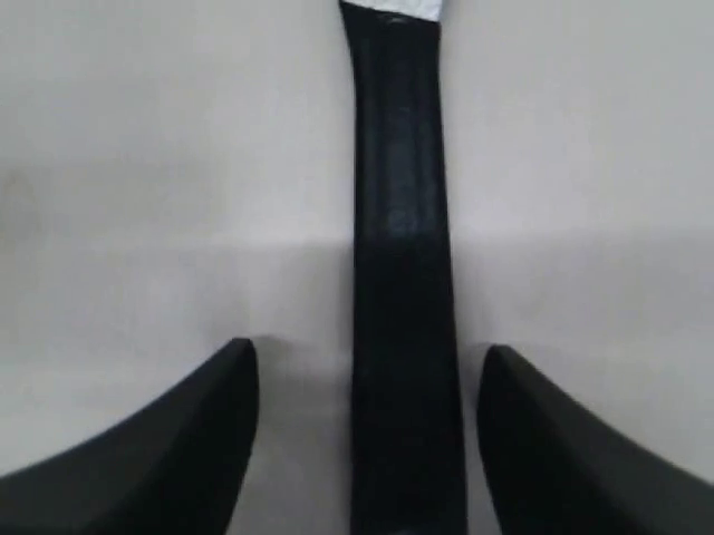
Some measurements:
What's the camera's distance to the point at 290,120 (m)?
0.129 m.

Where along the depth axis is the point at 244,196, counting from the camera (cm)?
That's 12.8 cm.

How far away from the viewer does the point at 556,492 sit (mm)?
Roughly 76 mm from the viewpoint.

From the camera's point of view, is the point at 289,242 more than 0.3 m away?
no

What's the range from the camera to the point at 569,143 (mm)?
I'd say 127 mm.

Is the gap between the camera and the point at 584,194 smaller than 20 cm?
yes

